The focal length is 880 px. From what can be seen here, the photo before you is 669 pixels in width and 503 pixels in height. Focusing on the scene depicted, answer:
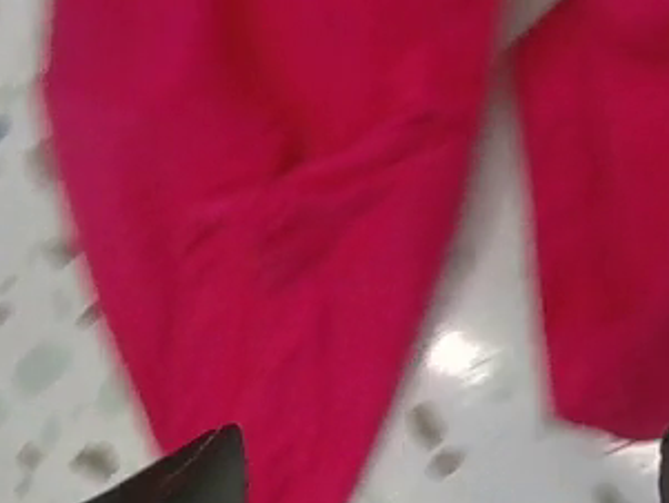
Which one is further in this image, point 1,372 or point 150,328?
point 1,372

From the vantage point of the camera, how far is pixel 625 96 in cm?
21.1

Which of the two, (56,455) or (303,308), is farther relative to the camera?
(56,455)

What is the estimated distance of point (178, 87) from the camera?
10.06 inches

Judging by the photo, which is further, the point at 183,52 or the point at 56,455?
the point at 56,455

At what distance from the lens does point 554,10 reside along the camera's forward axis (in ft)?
0.761

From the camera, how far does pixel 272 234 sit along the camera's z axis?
25.7 cm

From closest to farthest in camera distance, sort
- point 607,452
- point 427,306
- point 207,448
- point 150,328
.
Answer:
point 207,448 → point 607,452 → point 427,306 → point 150,328

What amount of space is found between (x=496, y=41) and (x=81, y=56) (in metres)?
0.124

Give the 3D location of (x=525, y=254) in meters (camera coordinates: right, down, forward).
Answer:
(0.053, 0.001, 0.241)

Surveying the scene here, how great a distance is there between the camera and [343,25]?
23.6 centimetres

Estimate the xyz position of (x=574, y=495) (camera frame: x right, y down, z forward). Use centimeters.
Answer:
(6.8, 6.9, 23.6)

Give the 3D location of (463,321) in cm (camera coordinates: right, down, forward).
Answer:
(3.7, 2.0, 25.1)

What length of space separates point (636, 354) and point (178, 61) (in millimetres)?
147

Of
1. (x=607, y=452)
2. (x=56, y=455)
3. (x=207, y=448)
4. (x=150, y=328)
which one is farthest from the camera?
(x=56, y=455)

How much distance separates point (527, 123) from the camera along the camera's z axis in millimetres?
234

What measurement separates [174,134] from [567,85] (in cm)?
10.9

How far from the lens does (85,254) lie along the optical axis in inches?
11.06

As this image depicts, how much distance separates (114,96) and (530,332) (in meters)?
0.135

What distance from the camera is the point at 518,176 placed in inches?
9.50

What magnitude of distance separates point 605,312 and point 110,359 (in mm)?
179

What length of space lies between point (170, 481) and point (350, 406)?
0.487ft

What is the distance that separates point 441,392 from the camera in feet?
0.837
